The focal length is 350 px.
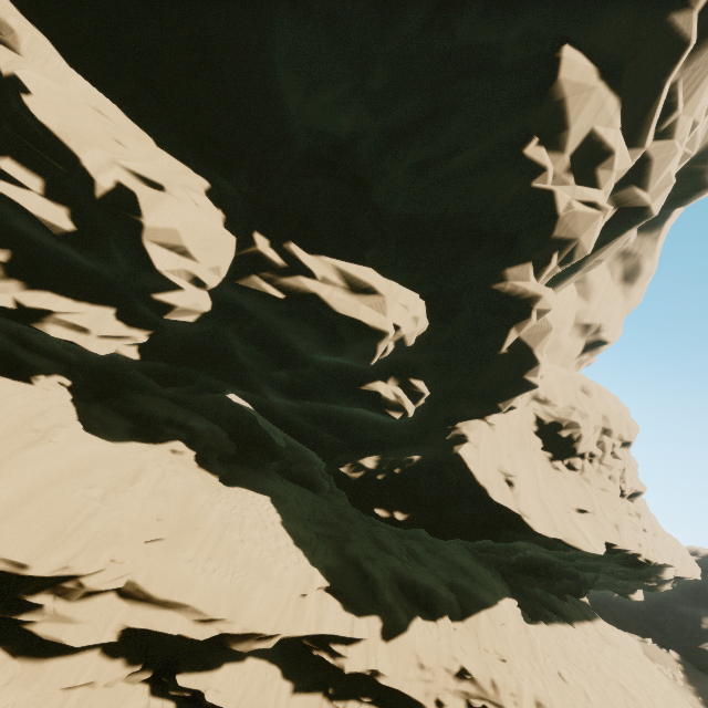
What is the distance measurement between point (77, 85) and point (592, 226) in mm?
17757

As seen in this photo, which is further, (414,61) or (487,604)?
(487,604)

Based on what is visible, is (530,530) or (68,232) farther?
(530,530)

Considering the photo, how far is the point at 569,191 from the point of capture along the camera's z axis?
14000 mm

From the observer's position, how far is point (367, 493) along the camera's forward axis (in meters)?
15.7

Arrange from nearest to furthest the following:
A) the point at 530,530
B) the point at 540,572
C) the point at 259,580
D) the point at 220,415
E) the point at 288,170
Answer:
the point at 259,580 → the point at 530,530 → the point at 288,170 → the point at 220,415 → the point at 540,572

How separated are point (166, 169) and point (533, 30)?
13322 millimetres

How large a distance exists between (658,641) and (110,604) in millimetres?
74557

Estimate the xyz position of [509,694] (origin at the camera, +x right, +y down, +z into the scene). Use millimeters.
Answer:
(5735, 12552, 13062)

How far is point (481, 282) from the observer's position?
49.5 ft

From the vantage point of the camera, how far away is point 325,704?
11734mm

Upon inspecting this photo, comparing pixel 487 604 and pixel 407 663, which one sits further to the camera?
pixel 487 604

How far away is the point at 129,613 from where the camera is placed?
9.44 meters

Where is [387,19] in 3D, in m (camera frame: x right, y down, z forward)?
(1.15, -11.36, 12.02)

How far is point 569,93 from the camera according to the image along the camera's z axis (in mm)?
12727

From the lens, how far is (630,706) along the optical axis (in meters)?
16.4

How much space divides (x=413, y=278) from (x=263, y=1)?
36.2ft

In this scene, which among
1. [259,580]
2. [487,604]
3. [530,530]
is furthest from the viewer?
[487,604]

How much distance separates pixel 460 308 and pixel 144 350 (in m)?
12.5

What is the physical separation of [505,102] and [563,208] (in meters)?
4.45

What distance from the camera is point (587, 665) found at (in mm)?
18703

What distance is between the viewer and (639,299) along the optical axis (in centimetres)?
3209

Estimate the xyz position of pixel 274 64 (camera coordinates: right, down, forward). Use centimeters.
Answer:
(-300, -1099, 1345)
